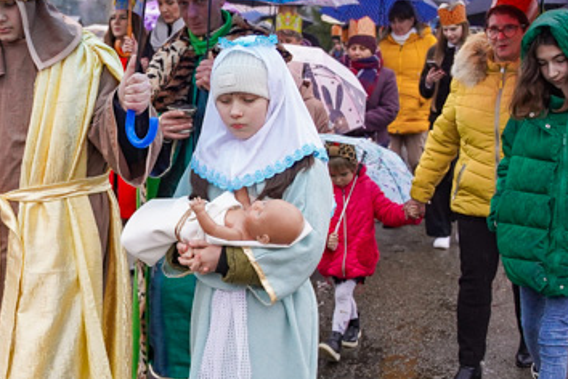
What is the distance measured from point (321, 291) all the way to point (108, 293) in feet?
12.6

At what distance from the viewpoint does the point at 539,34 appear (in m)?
4.16

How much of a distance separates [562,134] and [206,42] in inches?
66.5

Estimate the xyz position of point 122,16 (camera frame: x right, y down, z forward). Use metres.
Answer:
(-1.18, -1.26, 6.72)

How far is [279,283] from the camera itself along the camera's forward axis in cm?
306

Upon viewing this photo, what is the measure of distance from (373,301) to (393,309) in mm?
240

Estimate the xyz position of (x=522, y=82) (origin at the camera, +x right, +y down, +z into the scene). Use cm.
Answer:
(101, -45, 426)

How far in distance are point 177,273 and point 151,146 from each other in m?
0.57

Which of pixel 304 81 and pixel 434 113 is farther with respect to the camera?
pixel 434 113

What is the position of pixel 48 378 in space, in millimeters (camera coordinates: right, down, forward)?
(-886, 715, 3367)

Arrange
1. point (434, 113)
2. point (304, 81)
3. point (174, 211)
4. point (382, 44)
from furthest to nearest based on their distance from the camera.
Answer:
point (382, 44) > point (434, 113) > point (304, 81) > point (174, 211)

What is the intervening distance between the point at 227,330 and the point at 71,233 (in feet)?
2.69

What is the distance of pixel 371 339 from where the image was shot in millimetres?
6224

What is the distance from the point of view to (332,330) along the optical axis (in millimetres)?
6030

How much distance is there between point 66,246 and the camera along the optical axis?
3.49 metres

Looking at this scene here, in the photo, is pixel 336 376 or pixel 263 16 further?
pixel 263 16

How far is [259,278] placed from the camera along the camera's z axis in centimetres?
302

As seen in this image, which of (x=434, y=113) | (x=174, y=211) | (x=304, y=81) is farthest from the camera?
(x=434, y=113)

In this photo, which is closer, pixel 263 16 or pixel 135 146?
pixel 135 146

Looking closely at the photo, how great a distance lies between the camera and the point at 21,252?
343cm

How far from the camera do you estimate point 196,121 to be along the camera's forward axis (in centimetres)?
455

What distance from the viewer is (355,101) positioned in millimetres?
6124

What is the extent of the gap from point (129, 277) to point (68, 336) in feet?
1.36
